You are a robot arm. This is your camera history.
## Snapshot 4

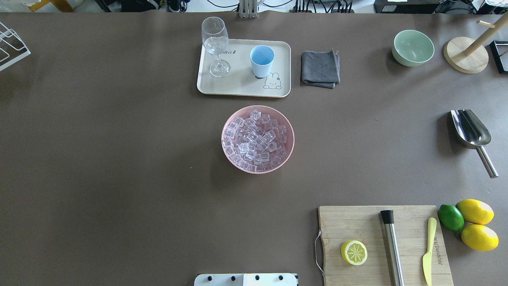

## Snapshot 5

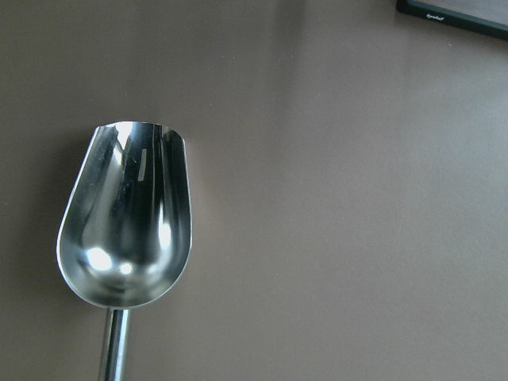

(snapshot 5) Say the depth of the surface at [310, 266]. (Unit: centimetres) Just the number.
32.9

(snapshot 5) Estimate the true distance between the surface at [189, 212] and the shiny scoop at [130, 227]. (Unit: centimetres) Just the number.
4.7

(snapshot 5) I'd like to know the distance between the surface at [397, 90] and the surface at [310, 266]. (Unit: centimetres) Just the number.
17.7

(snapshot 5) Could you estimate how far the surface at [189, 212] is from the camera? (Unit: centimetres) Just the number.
29.2

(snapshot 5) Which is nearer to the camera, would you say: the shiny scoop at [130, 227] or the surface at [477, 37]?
shiny scoop at [130, 227]

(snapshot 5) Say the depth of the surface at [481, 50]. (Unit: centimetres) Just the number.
33.7

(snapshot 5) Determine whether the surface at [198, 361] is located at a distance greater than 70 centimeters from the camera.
nope

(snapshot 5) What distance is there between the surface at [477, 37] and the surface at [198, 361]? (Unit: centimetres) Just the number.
38.6

